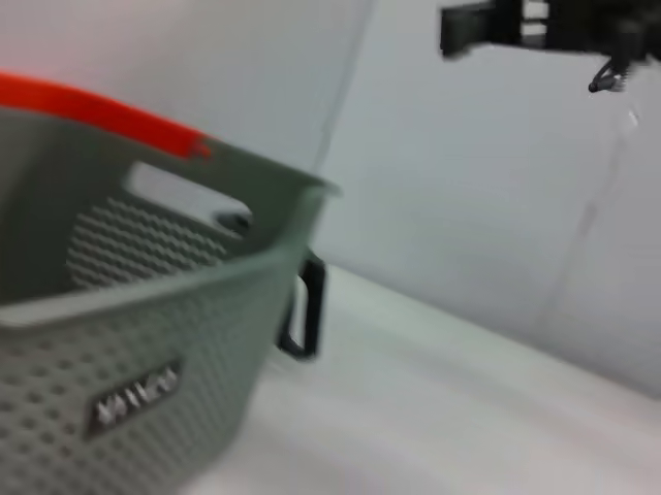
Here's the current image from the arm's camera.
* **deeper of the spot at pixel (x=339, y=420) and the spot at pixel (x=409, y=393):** spot at pixel (x=409, y=393)
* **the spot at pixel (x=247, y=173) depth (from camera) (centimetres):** 44.1
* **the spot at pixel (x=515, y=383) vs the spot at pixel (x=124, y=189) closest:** spot at pixel (x=124, y=189)
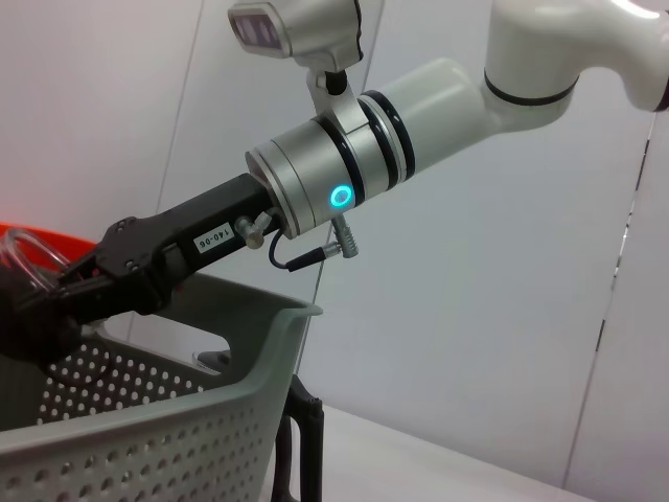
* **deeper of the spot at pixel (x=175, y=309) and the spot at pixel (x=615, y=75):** spot at pixel (x=615, y=75)
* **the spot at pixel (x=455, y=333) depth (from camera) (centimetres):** 87.6
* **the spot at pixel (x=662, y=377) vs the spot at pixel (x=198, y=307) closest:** spot at pixel (x=198, y=307)
